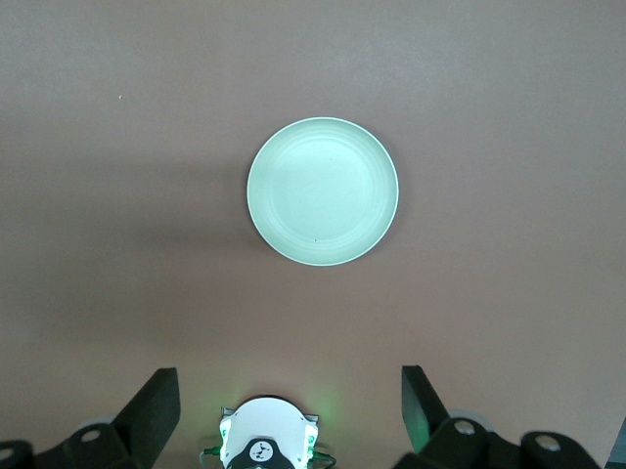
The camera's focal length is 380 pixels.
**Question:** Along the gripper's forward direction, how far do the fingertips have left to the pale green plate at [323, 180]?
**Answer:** Approximately 0.426 m.

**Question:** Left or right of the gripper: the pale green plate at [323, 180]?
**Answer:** For the pale green plate at [323, 180], it's right.

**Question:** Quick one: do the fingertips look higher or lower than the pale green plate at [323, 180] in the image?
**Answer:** In the image, the fingertips appear lower than the pale green plate at [323, 180].

